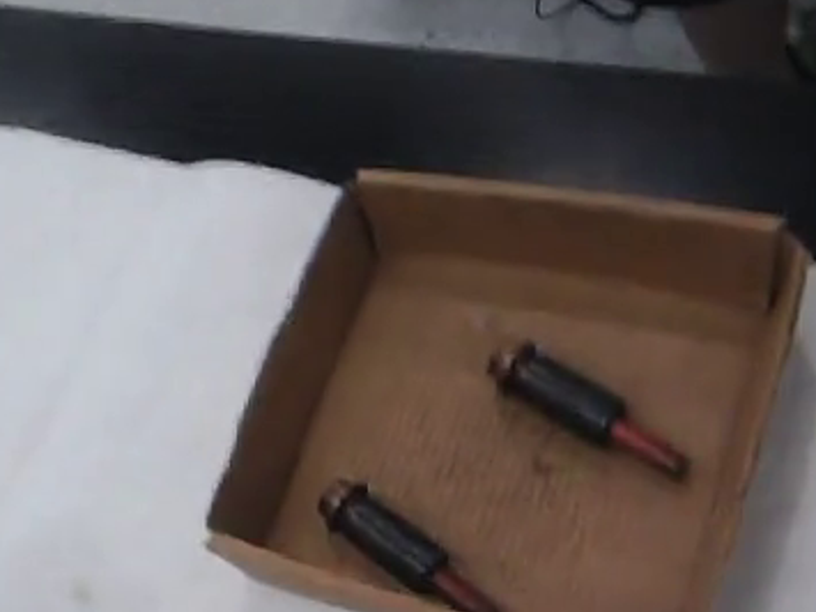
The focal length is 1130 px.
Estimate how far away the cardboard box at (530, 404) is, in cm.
38.4
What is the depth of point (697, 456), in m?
0.379
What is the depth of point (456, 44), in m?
1.450
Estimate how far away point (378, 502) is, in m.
0.399
